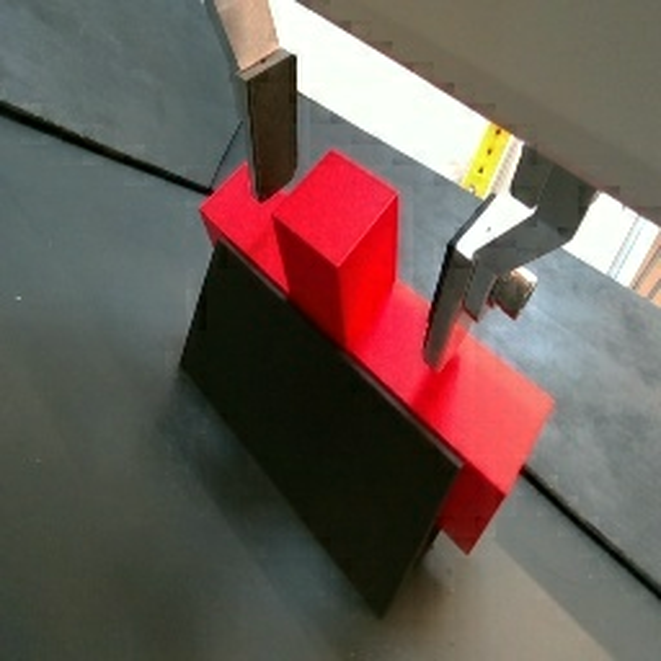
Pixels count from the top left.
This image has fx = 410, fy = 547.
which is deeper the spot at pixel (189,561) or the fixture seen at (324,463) fixture seen at (324,463)
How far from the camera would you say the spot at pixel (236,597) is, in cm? 11.2
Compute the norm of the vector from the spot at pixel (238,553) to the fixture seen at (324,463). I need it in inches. 1.5
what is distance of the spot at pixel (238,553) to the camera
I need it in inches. 4.9
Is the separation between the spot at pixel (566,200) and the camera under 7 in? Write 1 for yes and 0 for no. 1
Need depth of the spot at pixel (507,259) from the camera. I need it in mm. 98
